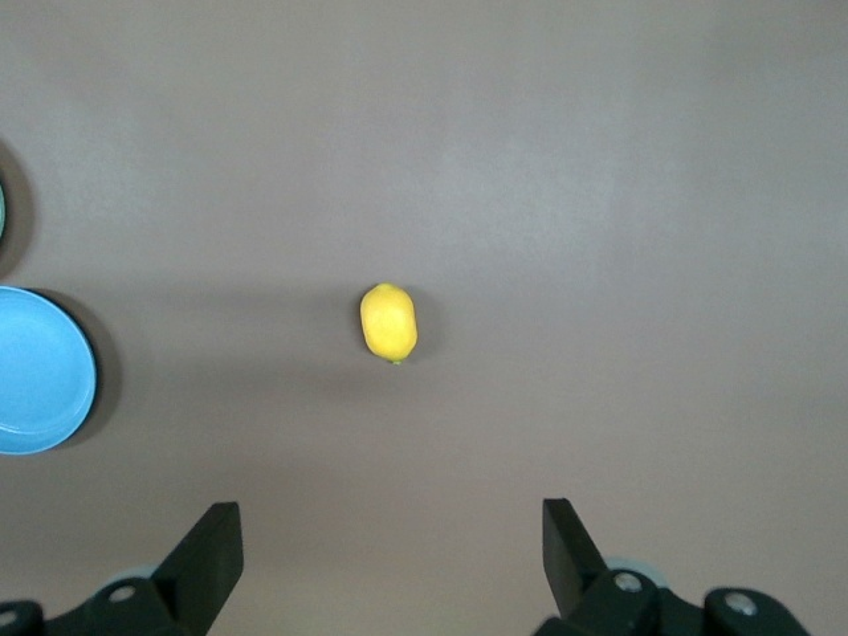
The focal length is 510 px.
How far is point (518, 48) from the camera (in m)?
0.545
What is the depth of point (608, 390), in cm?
60.3
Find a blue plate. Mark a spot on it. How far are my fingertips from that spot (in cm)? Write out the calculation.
Where the fingertips would meet: pixel (393, 506), depth: about 16.4 cm
Blue plate: pixel (40, 371), depth: about 59.4 cm
Forward = object depth - fingertip depth = 59.4 - 16.4 = 43.0 cm
Right of the fingertips: about -44.2 cm
Down from the fingertips: about 0.1 cm
Total distance = sqrt(forward^2 + right^2 + down^2) = sqrt(43.0^2 + (-44.2)^2 + 0.1^2) = 61.7 cm
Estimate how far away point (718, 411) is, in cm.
60.6
